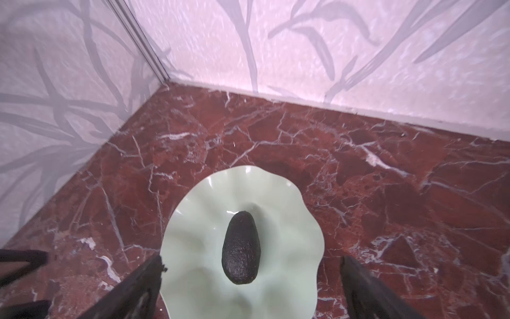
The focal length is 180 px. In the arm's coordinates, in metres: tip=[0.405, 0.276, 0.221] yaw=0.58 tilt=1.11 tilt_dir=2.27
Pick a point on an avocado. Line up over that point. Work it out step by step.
Avocado: pixel (241, 244)
Going straight down, the gripper lands at: (279, 285)
Offset right in the image ≈ -0.044 m
Offset up in the image ≈ 0.043 m
Image right, in the arm's axes = (cos(yaw), sin(yaw)) = (cos(0.58), sin(0.58)) = (0.836, 0.548)
Image up, in the arm's axes = (-sin(yaw), cos(yaw)) = (-0.548, 0.836)
Move = offset right × image right + offset up × image up = -0.044 × (0.836, 0.548) + 0.043 × (-0.548, 0.836) = (-0.060, 0.012) m
Target = tip + move = (0.405, 0.276) + (-0.060, 0.012) = (0.345, 0.288) m
Length of the move = √((-0.060)² + 0.012²) = 0.061 m
Lined up already (within 0.02 m)? 0.061 ≥ 0.02, so no
